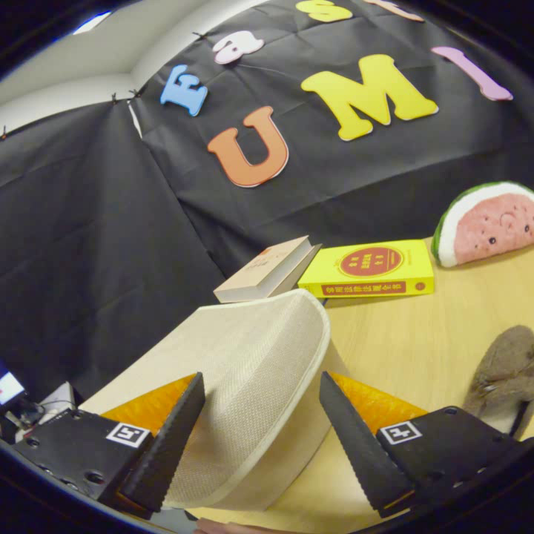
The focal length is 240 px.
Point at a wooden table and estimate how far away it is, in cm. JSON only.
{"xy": [425, 326], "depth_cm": 29.6}
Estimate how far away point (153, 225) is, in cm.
97.7
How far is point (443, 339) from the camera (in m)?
0.250
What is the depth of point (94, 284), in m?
0.799
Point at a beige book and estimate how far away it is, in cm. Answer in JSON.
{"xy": [268, 268], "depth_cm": 55.5}
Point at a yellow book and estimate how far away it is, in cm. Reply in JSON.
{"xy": [368, 268], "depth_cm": 44.7}
